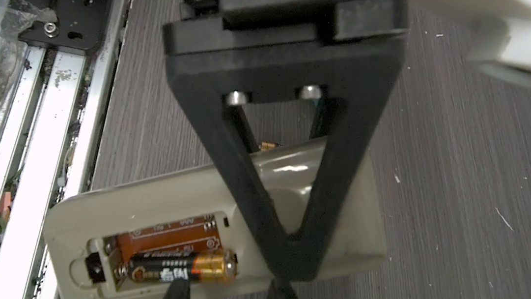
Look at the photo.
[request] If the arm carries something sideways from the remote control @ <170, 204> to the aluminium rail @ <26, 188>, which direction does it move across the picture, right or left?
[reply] Left
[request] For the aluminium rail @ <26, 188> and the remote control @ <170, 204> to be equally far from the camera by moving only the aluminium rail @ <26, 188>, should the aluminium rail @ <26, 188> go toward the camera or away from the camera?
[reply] Toward the camera
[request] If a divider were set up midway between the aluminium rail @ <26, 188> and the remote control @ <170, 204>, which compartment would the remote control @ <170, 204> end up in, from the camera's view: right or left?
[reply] Right
